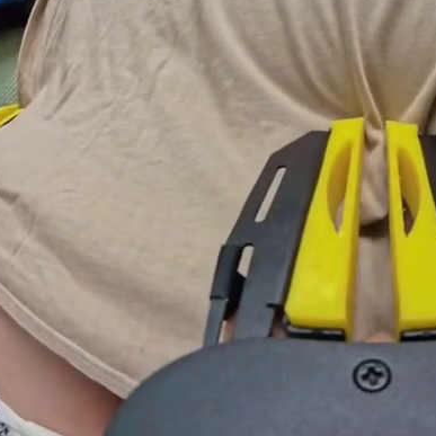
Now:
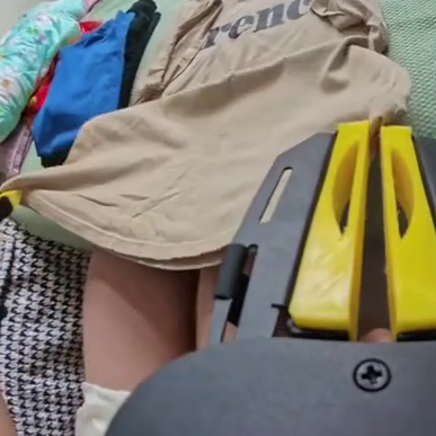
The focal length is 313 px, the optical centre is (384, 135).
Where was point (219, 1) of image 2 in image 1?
out of view
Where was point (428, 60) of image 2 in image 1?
out of view
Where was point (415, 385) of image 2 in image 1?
on the gripper
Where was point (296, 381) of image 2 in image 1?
on the gripper
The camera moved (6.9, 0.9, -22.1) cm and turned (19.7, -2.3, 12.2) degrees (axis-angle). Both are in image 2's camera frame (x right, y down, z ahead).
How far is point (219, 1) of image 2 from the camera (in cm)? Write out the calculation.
Same point in image 1: out of view, so can't triangulate
Estimated depth ≈ 60.1 cm
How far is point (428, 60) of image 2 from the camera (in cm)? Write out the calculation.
Same point in image 1: out of view, so can't triangulate
Estimated depth ≈ 42.6 cm
